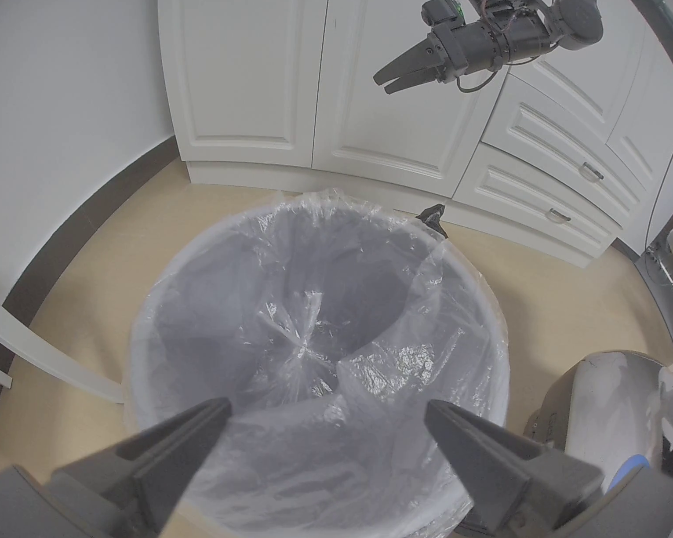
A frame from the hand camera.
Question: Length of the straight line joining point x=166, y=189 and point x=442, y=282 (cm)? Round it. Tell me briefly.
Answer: Measured in 3D, the distance from point x=166, y=189 to point x=442, y=282 is 83 cm.

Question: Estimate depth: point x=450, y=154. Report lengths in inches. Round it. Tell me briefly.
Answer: Point x=450, y=154 lies at roughly 20 in from the camera.

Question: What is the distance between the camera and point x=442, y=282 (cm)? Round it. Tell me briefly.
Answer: Point x=442, y=282 lies at roughly 18 cm from the camera.

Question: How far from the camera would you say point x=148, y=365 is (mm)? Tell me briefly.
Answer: The range from the camera to point x=148, y=365 is 85 mm.

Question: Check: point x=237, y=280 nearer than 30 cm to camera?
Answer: yes

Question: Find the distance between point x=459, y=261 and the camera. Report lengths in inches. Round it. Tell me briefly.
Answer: Point x=459, y=261 lies at roughly 7 in from the camera.

